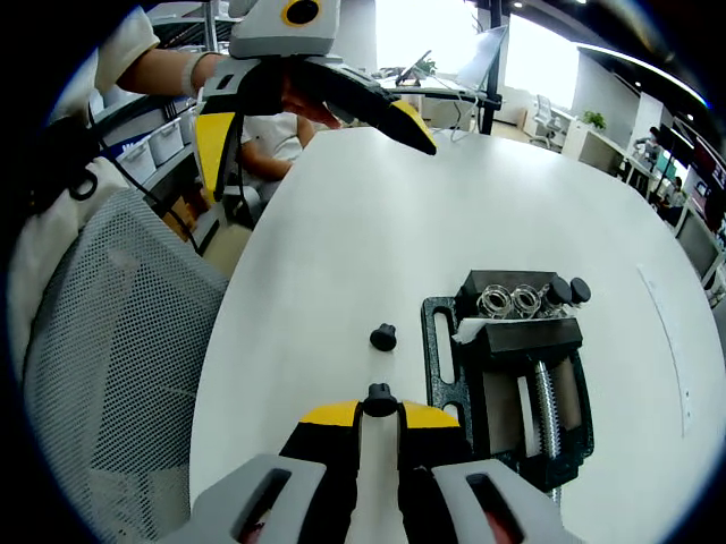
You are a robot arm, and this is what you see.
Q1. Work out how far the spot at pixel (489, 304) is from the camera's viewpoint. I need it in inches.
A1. 5.1 in.

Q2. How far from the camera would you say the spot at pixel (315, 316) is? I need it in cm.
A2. 18.8 cm.

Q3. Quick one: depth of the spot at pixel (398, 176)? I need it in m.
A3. 0.318 m.

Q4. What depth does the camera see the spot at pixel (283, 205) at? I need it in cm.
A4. 28.9 cm.

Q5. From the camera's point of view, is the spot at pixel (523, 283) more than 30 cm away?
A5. No.

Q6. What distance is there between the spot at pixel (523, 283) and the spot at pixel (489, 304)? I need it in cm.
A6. 4.0 cm.

